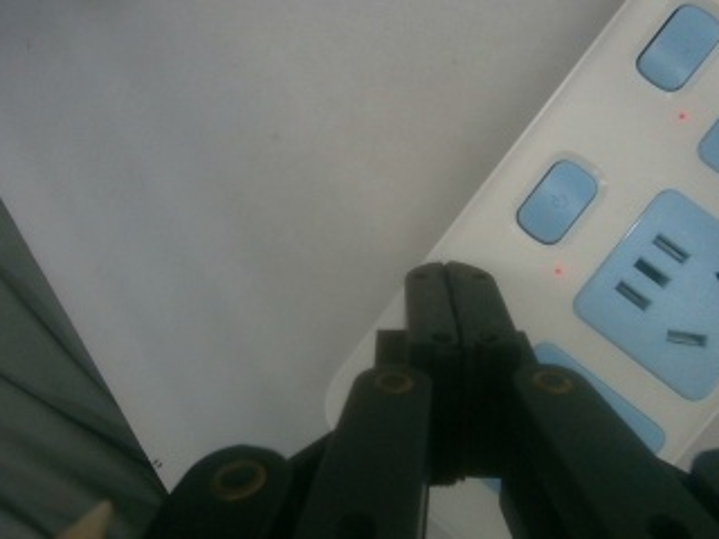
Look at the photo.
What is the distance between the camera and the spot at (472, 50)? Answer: That's 14 centimetres.
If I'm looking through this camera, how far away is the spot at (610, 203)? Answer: Estimated at 10 centimetres.
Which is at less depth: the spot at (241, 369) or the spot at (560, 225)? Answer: Pretty sure it's the spot at (560, 225).
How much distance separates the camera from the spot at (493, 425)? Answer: Its depth is about 8 centimetres.
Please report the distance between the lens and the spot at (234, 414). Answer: The depth is 15 centimetres.
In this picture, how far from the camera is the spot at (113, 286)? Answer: Somewhere near 16 centimetres.
